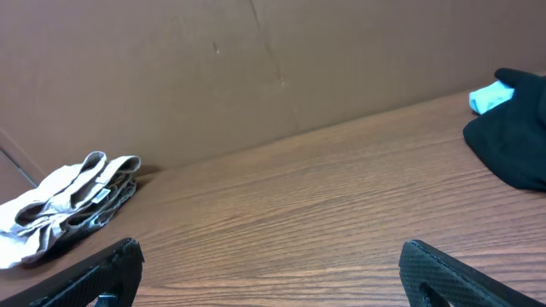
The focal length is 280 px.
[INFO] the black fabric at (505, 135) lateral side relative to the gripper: Right
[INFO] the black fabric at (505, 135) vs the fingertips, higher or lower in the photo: Higher
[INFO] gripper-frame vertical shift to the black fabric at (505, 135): 55 mm down
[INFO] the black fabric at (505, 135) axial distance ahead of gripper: 262 mm
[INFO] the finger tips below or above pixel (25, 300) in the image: Above
